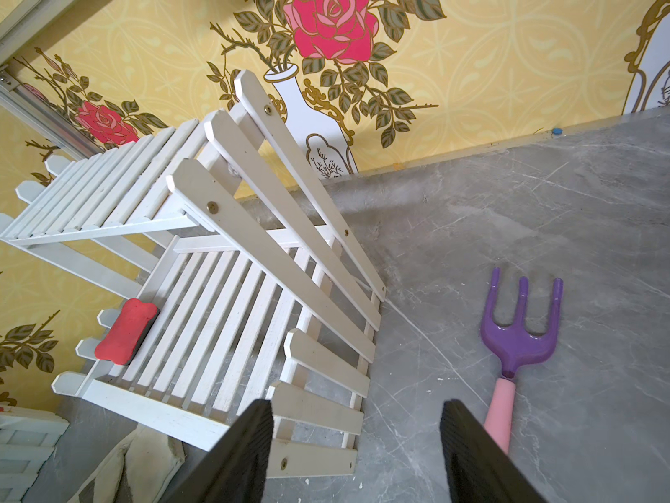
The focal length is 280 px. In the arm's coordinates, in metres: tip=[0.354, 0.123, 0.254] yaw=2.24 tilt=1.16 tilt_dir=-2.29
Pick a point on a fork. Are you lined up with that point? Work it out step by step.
Fork: pixel (516, 331)
Spot straight below the gripper: (448, 466)
Offset right in the image: about 0.095 m
Offset up in the image: about 0.111 m
Image right, in the arm's axes = (cos(yaw), sin(yaw)) = (cos(2.24), sin(2.24)) = (-0.620, 0.784)
Image up, in the arm's axes = (-sin(yaw), cos(yaw)) = (-0.784, -0.620)
Move = offset right * image right + offset up * image up = 0.095 * (-0.620, 0.784) + 0.111 * (-0.784, -0.620) = (-0.146, 0.006) m
Target = tip + move = (0.354, 0.123) + (-0.146, 0.006) = (0.208, 0.129) m
Length of the move = sqrt((-0.146)^2 + 0.006^2) = 0.146 m
Lined up (within 0.02 m)? 0.146 >= 0.02, so no
